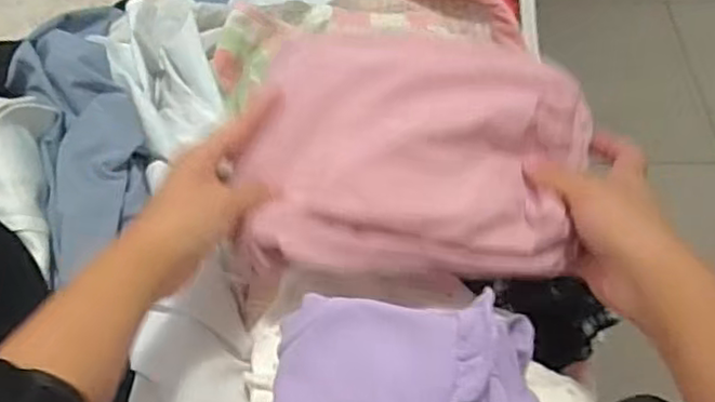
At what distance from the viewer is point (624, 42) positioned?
1.566 m

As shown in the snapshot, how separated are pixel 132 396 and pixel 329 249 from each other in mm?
192

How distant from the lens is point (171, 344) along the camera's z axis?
501 millimetres

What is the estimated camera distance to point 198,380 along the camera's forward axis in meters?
0.485

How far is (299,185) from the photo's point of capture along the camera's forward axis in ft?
1.493

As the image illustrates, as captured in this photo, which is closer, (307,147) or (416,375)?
(416,375)

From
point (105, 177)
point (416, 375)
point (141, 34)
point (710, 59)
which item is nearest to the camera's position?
point (416, 375)

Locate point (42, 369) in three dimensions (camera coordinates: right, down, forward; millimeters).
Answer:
(-148, 79, 332)

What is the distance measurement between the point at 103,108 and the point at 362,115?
0.266 metres

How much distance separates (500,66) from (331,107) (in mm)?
108

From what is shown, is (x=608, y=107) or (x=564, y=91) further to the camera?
(x=608, y=107)

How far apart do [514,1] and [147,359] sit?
1.836ft

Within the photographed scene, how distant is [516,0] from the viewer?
80.6 cm

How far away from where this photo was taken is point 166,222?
0.398 metres

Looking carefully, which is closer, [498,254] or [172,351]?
[498,254]

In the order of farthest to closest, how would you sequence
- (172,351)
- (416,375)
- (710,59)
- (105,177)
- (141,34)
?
(710,59) → (141,34) → (105,177) → (172,351) → (416,375)

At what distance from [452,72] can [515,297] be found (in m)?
0.180

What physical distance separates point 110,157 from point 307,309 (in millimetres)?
247

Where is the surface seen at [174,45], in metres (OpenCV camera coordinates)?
(-0.175, -0.148, 0.676)

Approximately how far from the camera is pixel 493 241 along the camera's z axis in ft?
1.397

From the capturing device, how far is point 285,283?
20.46 inches

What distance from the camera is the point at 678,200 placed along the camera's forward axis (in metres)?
1.476

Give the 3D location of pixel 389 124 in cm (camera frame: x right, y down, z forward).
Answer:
(2.0, -4.8, 44.6)
